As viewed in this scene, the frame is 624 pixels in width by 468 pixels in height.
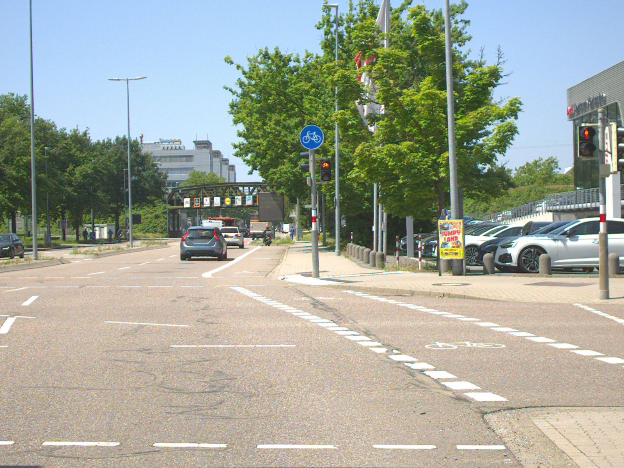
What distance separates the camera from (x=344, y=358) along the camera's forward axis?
13751 mm

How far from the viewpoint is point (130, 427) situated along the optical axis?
9.43 metres

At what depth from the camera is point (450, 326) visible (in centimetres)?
1730

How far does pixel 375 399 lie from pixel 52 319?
30.5 ft

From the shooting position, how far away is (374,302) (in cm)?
2279

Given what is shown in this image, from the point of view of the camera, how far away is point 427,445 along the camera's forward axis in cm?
874

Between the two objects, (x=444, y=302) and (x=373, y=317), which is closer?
(x=373, y=317)

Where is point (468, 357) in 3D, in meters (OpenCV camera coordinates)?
(1.62, 1.26, 13.81)

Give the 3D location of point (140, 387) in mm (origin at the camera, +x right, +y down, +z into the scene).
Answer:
(-1477, 1313, 11487)

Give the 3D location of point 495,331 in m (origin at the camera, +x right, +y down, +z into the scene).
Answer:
(2.29, 1.21, 16.71)

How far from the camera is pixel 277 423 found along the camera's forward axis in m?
9.58

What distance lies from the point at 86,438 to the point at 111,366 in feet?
13.6

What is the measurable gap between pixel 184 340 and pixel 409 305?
655cm

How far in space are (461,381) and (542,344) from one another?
3428 mm

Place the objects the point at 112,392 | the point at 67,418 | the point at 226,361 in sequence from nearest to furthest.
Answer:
the point at 67,418 → the point at 112,392 → the point at 226,361

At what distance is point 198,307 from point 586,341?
26.7ft

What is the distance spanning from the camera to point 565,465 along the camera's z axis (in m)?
8.02

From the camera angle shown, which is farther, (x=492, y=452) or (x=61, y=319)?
(x=61, y=319)

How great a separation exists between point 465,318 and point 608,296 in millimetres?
6040

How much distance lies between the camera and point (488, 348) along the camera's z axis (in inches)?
578

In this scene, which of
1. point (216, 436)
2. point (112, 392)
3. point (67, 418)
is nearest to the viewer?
point (216, 436)

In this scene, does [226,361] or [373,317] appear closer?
[226,361]

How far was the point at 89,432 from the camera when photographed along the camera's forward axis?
9.17 metres
